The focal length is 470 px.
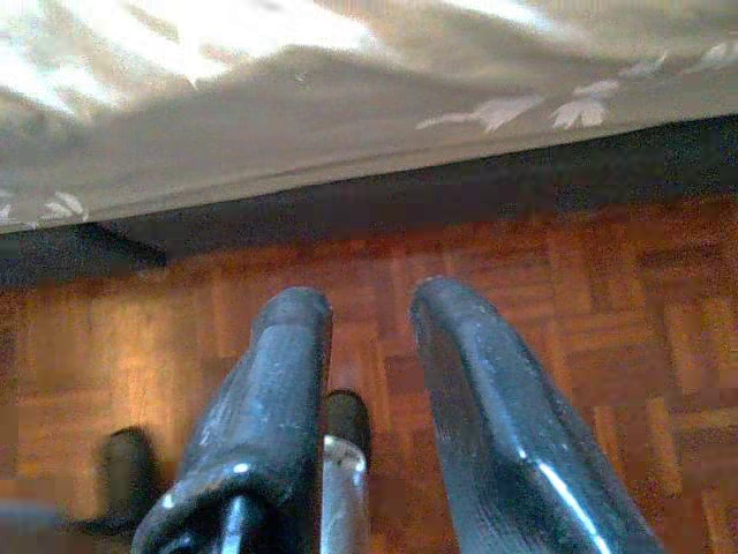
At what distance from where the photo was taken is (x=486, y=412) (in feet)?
0.20

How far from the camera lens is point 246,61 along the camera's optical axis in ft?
0.88

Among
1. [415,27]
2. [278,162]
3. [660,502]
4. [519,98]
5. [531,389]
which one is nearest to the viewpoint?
[531,389]

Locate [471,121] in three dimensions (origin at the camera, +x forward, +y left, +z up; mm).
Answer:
(359, -82, 118)

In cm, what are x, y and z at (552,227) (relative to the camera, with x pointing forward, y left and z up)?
(67.4, -27.5, 6.7)

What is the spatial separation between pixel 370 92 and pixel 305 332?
0.27 m

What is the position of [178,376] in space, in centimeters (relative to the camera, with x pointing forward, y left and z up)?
(67.4, 27.3, -15.1)

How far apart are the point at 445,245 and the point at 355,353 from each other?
0.675ft

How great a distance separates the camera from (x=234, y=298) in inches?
26.70

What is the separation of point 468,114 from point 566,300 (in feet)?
1.36

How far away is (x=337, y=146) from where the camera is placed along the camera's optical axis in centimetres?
37.6

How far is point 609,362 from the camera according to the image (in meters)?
0.66

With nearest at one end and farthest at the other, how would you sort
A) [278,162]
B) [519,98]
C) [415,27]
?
1. [415,27]
2. [519,98]
3. [278,162]

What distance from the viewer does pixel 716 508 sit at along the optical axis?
0.63 m

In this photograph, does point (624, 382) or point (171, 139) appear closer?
point (171, 139)

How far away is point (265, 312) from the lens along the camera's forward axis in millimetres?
82

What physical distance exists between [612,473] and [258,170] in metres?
0.39

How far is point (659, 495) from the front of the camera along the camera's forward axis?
639 mm

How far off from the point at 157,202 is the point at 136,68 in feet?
0.68

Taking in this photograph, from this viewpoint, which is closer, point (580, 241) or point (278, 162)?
point (278, 162)

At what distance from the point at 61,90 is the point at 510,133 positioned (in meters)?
0.32

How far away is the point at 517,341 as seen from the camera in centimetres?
7.1

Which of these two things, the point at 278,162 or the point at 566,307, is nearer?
the point at 278,162
